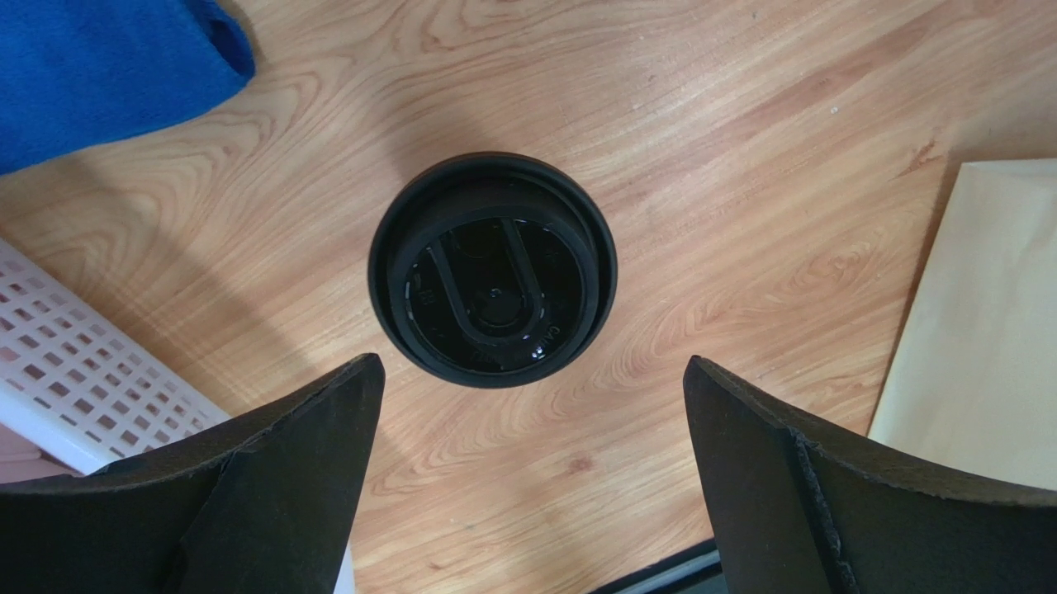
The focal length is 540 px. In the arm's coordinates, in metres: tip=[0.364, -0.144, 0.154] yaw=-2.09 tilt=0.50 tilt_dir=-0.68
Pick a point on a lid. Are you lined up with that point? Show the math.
Lid: pixel (494, 269)
Going straight down, the gripper lands at: (524, 314)
Error right in the picture ≈ -0.010 m
Error up in the picture ≈ 0.016 m
Picture right, in the arm's axes = (cos(yaw), sin(yaw)) = (cos(-2.09), sin(-2.09)) = (-0.496, -0.868)
Picture up, in the arm's axes = (-sin(yaw), cos(yaw)) = (0.868, -0.496)
Move = error right * picture right + error up * picture up = -0.010 * (-0.496, -0.868) + 0.016 * (0.868, -0.496) = (0.019, 0.001) m
New position = tip + move = (0.364, -0.144) + (0.019, 0.001) = (0.383, -0.143) m
Distance to move = sqrt(0.019^2 + 0.001^2) = 0.019 m
Lined up (within 0.02 m)? 0.019 < 0.02, so yes
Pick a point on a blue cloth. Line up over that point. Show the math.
Blue cloth: pixel (100, 61)
Going straight down, the gripper lands at: (524, 314)
Error right in the picture ≈ -0.160 m
Error up in the picture ≈ 0.082 m
Picture right, in the arm's axes = (cos(yaw), sin(yaw)) = (cos(-2.09), sin(-2.09)) = (-0.496, -0.868)
Picture up, in the arm's axes = (-sin(yaw), cos(yaw)) = (0.868, -0.496)
Move = error right * picture right + error up * picture up = -0.160 * (-0.496, -0.868) + 0.082 * (0.868, -0.496) = (0.151, 0.098) m
New position = tip + move = (0.364, -0.144) + (0.151, 0.098) = (0.515, -0.046) m
Distance to move = sqrt(0.151^2 + 0.098^2) = 0.180 m
Lined up before the move (within 0.02 m)? 0.180 >= 0.02, so no
